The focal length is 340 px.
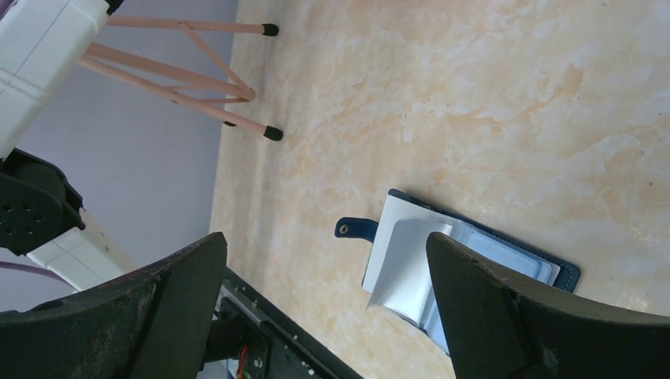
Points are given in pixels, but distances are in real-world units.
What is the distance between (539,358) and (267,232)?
492mm

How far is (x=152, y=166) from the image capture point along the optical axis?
2.377ft

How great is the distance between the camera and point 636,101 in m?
0.191

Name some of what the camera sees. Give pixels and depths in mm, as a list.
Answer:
- pale leaf [407, 264]: 271 mm
- wallet [506, 253]: 231 mm
- tabletop [474, 95]: 272 mm

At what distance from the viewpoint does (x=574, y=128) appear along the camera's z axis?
21.4 centimetres

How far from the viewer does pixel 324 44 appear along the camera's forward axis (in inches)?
17.92

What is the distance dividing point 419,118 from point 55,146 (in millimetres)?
670

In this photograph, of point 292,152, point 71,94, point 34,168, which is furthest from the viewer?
point 71,94

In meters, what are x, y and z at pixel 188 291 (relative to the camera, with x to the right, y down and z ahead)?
(-0.046, 0.031, 0.107)

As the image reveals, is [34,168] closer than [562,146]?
No

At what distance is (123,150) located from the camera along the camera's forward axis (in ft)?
2.262

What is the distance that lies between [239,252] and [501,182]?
0.486 m

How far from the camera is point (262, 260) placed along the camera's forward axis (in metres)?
0.538

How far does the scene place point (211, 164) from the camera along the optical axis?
0.800 m

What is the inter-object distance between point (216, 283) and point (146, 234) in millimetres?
704

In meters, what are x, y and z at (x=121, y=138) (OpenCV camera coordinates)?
(-0.433, -0.108, 0.684)

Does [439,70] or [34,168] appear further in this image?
[34,168]

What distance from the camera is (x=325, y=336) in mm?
397
